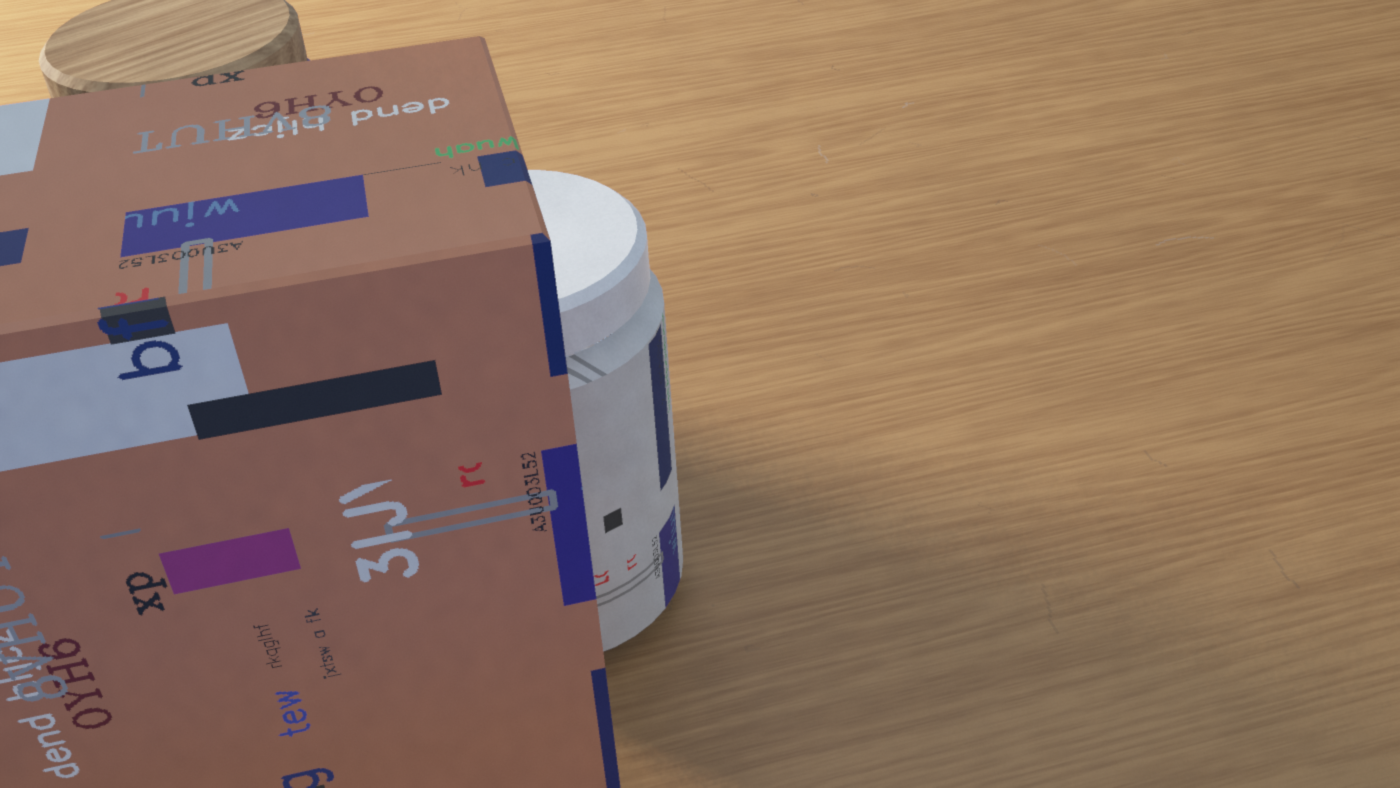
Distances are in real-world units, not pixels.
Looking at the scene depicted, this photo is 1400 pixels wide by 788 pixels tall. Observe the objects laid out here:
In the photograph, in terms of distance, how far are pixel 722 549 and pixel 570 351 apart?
0.107 meters

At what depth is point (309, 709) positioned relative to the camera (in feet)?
0.659

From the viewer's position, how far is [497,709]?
210 mm

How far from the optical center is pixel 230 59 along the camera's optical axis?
1.186ft

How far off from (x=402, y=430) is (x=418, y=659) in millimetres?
40

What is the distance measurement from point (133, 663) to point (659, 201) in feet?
1.228

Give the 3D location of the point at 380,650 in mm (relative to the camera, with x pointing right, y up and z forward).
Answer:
(-43, -35, 198)

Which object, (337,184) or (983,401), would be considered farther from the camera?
(983,401)

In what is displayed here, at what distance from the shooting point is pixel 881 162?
0.558 meters

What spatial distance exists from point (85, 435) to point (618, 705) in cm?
20.6

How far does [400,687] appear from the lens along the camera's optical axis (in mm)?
203

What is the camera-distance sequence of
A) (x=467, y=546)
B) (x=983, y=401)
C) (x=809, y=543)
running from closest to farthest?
(x=467, y=546) → (x=809, y=543) → (x=983, y=401)

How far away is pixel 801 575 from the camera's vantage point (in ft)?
1.263

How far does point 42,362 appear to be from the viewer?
15.9 cm

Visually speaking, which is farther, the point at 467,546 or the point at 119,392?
the point at 467,546

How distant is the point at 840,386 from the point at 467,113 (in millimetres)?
271

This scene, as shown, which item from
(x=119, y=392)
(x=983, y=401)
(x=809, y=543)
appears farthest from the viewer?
(x=983, y=401)

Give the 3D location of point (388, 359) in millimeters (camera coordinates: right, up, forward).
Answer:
(-36, 4, 170)

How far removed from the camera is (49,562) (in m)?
0.175

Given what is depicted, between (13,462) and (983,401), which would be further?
(983,401)

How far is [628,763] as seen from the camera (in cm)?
33.9

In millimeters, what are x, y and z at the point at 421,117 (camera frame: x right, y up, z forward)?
(-36, 36, 190)

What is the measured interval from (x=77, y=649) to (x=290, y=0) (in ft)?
1.918
